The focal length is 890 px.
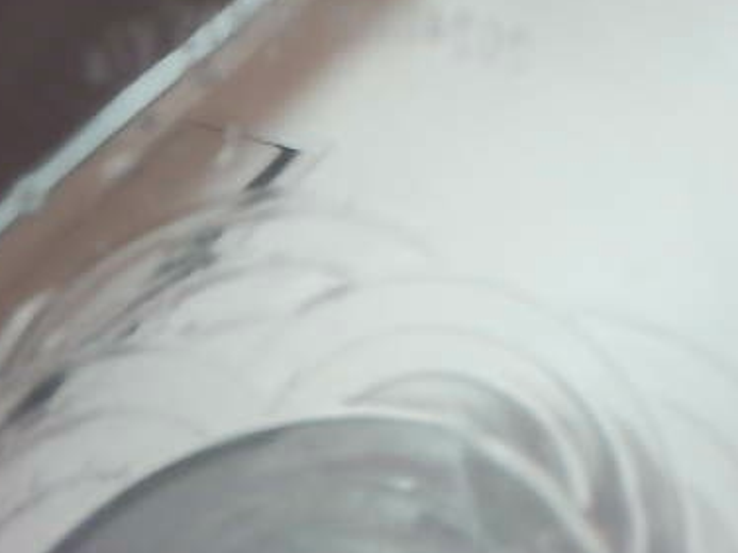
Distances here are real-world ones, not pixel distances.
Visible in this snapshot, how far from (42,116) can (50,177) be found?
0.111ft

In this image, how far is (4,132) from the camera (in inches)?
18.69

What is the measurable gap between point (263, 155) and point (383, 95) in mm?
68

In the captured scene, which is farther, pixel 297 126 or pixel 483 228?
pixel 297 126

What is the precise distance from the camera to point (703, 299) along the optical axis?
29.1 centimetres

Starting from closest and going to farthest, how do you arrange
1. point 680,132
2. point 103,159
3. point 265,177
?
point 680,132, point 265,177, point 103,159

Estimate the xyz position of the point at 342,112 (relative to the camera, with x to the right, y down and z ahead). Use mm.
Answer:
(-13, -84, 458)

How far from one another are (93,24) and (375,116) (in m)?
0.165

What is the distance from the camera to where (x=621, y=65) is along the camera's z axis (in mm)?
400

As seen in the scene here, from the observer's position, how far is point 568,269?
0.324m

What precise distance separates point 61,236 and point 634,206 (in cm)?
28.8

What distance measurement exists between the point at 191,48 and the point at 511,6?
0.627ft

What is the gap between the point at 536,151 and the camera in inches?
14.91

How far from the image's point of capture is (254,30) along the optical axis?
0.562 m

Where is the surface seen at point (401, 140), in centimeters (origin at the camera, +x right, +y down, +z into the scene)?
(1.5, -6.5, 42.2)

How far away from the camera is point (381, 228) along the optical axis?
0.380 m

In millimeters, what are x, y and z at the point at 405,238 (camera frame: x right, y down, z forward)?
(15, -16, 370)

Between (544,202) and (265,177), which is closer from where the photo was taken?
(544,202)

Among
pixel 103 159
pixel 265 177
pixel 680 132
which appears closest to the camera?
pixel 680 132

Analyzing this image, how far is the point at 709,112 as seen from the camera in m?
0.355

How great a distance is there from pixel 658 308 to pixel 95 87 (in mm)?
340

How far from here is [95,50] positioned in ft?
1.618
